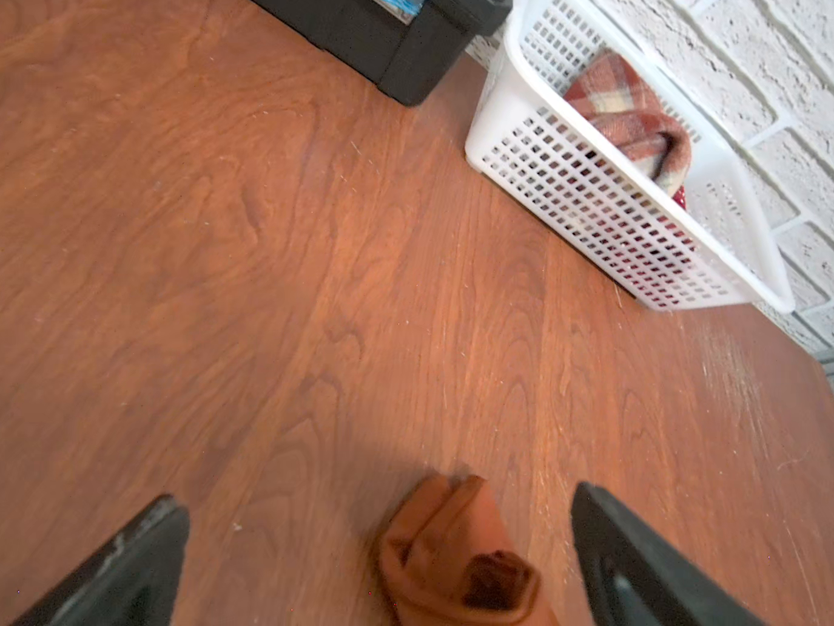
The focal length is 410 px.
> Relative to my fingertips, how far to the side is the basket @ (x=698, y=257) (cm)?
right by 27.4
> would 40 cm of forward travel leave the gripper short of the basket
No
